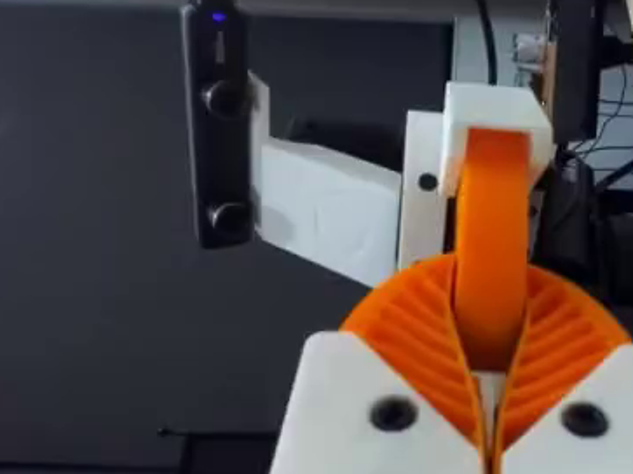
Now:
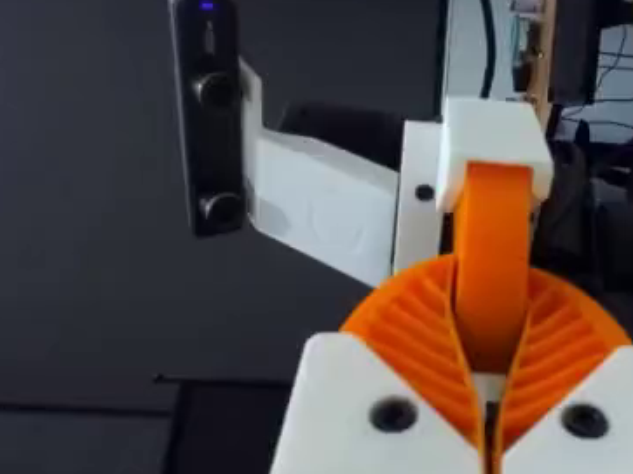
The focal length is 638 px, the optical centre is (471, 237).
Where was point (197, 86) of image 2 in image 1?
[207, 94]
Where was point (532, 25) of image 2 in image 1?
[535, 75]
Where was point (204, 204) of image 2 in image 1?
[212, 213]
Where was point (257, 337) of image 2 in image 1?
[263, 389]
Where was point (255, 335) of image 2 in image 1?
[262, 387]
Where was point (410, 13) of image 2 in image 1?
[415, 68]
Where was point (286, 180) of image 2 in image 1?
[293, 185]
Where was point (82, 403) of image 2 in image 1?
[86, 460]
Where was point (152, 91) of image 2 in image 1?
[164, 148]
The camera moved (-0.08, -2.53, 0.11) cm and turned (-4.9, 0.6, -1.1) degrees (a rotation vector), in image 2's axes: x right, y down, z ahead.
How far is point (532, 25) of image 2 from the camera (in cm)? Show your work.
Match in image 1: (535, 75)
Lens distortion: small
With the camera's turn undone = (535, 75) rotated by (4.9, -0.6, 1.1) degrees = (534, 17)
Shift in y = 17 - 25 = -8 px, too small to triangulate
Depth by eye: about 198.4 cm
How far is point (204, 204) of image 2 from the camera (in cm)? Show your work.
Match in image 1: (212, 213)
Lens distortion: small
With the camera's turn undone = (212, 213) rotated by (4.9, -0.6, 1.1) degrees = (203, 153)
Shift in y = 153 - 204 = -51 px
Pixels from centre = 153 - 237 = -84 px
Depth = (focal length * move down - pixels from centre * move ahead) / shift = (638 * (-2.53) - (-84) * 0.11) / (-51) = (-1614.14 - (-9.24)) / (-51) = -1604.9 / (-51) = 31.5 cm
